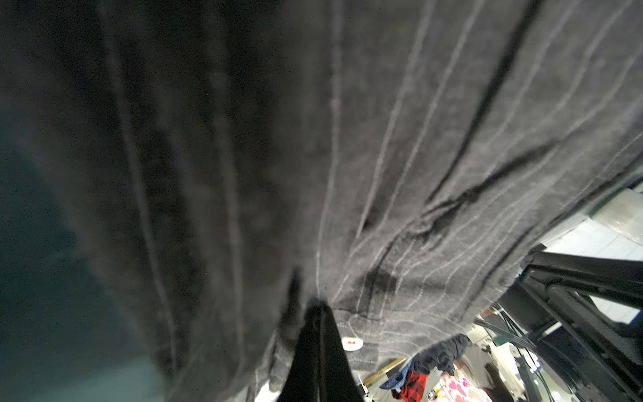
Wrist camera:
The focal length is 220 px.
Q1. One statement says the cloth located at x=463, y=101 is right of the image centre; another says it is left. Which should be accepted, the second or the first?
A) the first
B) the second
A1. A

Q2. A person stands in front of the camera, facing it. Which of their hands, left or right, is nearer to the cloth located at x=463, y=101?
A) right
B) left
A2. B

